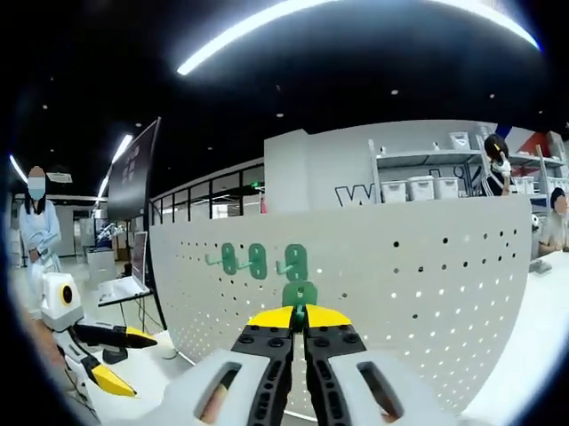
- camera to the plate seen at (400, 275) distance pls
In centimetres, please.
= 15.5
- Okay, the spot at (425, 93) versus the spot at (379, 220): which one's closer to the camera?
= spot at (379, 220)
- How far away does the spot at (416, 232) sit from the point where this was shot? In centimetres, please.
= 14.9
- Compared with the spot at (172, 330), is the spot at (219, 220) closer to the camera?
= Yes
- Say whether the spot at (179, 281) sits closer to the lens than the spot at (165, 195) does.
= Yes
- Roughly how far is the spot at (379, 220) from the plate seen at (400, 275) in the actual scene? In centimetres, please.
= 5.8
